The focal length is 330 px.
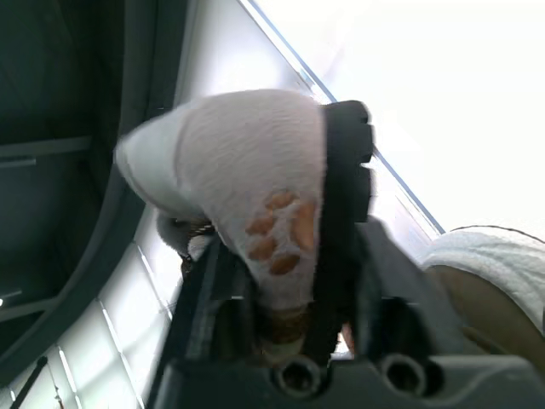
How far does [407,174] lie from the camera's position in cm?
110.1

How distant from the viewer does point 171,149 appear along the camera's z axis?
7.0cm

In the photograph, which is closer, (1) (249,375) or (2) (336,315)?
(1) (249,375)

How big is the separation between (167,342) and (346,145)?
0.052 metres

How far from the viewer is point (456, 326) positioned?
6.2 centimetres

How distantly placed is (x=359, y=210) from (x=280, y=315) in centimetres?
2.9

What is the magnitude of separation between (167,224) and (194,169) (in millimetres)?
28

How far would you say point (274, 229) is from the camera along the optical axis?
0.063m

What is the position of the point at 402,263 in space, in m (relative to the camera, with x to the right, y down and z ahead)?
(0.027, 0.013, 0.068)

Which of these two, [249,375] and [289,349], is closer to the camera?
[249,375]

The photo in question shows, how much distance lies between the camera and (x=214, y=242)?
7.4 cm

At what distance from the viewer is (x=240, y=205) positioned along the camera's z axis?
2.53 inches

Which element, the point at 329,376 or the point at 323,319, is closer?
the point at 329,376

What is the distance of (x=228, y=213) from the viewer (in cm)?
6.6

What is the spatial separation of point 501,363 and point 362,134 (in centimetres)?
4.8

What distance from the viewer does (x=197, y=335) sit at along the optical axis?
0.194 feet

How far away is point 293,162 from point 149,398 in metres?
0.048

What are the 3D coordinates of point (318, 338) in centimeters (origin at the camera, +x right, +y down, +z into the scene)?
(1.1, 3.2, 7.8)

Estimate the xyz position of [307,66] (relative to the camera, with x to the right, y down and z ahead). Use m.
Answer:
(0.144, -0.525, 1.275)

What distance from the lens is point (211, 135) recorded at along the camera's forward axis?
2.58 inches
